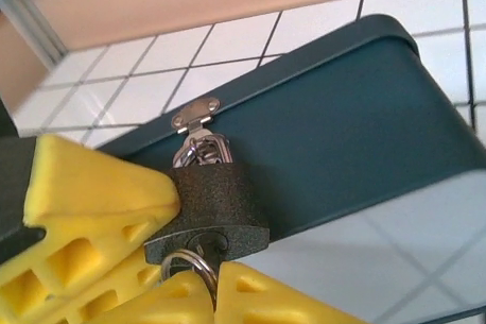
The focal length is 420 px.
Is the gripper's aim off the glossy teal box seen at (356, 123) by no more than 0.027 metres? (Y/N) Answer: N
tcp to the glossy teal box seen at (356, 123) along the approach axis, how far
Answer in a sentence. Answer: Measured along the approach axis, the fingertips are short of the glossy teal box seen at (356, 123) by 51 millimetres.
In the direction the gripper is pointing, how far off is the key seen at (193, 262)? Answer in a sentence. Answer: Along the gripper's pointing direction, the key seen at (193, 262) lies ahead of the fingertips by 6 millimetres.
